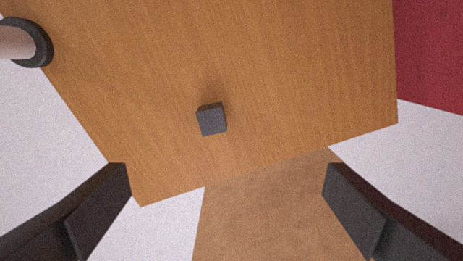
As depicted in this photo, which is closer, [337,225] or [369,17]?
[369,17]

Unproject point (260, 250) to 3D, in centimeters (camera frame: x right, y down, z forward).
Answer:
(9.8, 41.0, 64.7)

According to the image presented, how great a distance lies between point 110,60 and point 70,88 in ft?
0.38

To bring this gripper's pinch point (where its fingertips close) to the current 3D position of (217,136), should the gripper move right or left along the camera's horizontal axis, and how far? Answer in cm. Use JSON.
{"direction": "left", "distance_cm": 3.2}

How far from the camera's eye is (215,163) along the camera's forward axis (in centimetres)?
48.3

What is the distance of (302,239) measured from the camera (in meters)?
0.63

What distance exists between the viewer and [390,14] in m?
0.37

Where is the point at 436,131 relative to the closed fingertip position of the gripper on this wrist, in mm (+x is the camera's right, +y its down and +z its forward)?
(1374, -20, 1159)

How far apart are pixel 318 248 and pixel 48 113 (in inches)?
63.00

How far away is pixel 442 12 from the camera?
380 mm

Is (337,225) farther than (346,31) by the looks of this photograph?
Yes

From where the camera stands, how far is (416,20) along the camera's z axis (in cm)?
43.6

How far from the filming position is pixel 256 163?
48.5 cm

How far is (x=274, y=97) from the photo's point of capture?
423mm

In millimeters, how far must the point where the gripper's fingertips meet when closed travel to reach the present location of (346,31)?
419

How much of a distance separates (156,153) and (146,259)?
5.668 ft

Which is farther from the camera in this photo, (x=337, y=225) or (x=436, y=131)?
(x=436, y=131)

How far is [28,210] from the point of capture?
1460 mm

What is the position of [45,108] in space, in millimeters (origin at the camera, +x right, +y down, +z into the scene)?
(-1153, -132, 1170)

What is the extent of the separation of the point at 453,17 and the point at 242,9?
0.41 metres

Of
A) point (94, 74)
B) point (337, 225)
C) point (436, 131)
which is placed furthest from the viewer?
point (436, 131)

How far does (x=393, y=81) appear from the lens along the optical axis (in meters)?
0.41

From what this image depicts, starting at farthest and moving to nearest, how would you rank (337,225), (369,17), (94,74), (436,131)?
(436,131) → (337,225) → (94,74) → (369,17)

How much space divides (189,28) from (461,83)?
569mm

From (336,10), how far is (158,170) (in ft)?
1.73

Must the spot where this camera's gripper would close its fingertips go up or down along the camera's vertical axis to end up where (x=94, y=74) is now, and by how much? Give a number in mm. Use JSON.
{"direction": "up", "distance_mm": 145}

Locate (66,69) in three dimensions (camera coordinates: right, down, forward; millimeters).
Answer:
(-345, -127, 394)
